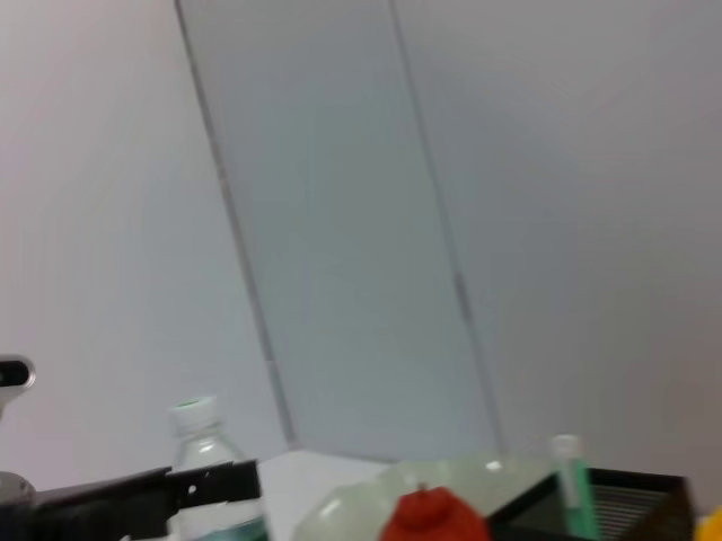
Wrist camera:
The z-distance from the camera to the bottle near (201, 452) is 18 in.
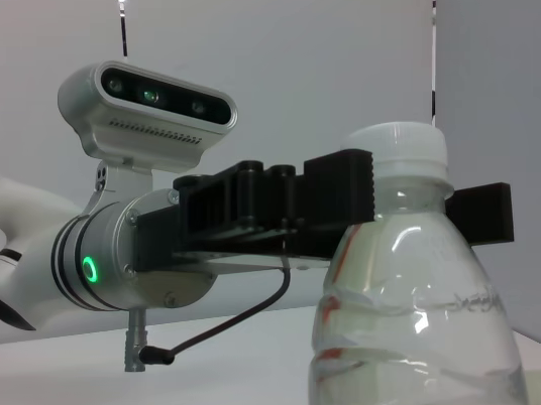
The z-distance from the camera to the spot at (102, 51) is 29 in.
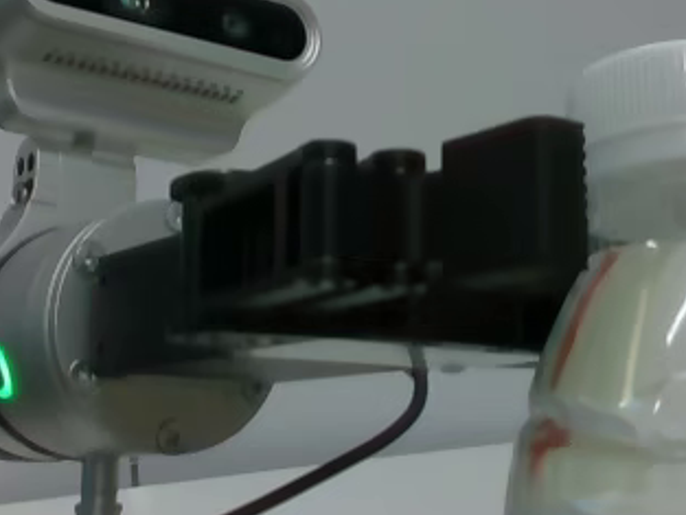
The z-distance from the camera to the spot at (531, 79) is 32 in.
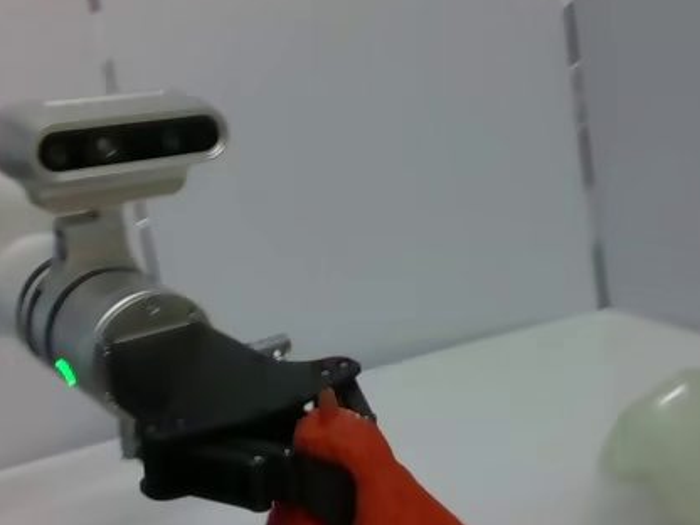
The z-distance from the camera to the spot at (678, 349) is 31 in.
